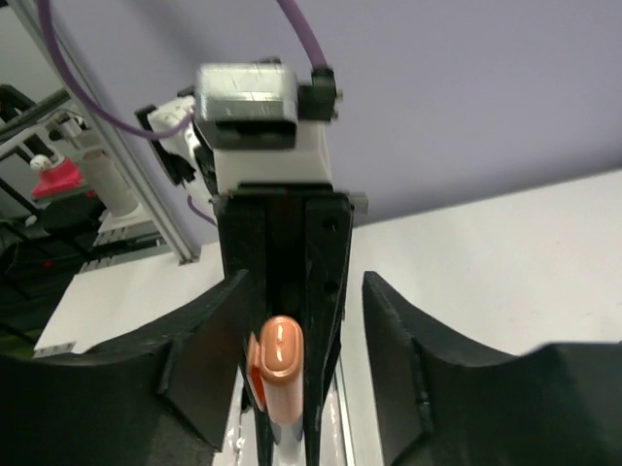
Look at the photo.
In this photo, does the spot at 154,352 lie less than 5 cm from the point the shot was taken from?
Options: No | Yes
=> No
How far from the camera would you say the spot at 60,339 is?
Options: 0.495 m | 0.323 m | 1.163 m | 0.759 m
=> 0.759 m
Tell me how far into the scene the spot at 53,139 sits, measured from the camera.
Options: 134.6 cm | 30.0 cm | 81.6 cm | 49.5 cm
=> 81.6 cm
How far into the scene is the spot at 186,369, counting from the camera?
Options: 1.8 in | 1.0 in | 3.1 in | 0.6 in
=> 3.1 in
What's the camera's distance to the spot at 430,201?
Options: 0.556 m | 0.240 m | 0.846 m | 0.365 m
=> 0.846 m
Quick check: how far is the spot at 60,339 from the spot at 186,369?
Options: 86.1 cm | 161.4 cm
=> 86.1 cm
